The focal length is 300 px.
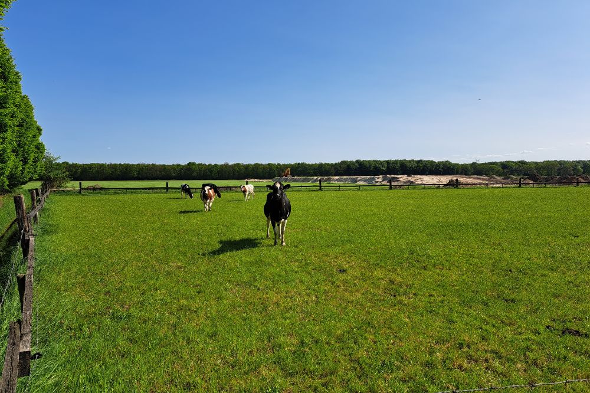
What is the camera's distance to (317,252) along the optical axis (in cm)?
910

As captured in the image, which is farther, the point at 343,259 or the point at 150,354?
the point at 343,259

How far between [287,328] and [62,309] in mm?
3974

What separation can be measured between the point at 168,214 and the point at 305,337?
594 inches

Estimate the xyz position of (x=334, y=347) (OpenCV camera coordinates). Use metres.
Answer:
(0.55, 2.14, 4.25)

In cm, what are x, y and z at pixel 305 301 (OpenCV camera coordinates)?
(21, 199, 570)

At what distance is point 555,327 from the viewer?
15.4 ft

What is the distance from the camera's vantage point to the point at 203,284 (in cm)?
657

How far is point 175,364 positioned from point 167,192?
122 ft

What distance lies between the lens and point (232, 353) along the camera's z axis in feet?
13.5

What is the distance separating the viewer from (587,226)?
1226cm

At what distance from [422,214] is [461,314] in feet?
39.8

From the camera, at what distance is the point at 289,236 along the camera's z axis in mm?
11141

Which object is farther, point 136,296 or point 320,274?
point 320,274

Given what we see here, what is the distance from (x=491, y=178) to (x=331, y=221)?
256 ft

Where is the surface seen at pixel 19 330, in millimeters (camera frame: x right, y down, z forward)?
(-2255, 1097, 2463)

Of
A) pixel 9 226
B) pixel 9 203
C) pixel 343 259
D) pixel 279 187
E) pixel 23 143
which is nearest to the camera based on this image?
pixel 343 259

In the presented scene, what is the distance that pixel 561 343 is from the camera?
426 centimetres

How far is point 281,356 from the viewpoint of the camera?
4043 millimetres

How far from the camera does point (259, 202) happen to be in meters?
25.2

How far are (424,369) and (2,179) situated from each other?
2676 cm

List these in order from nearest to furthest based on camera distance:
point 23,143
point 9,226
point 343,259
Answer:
point 343,259 → point 9,226 → point 23,143
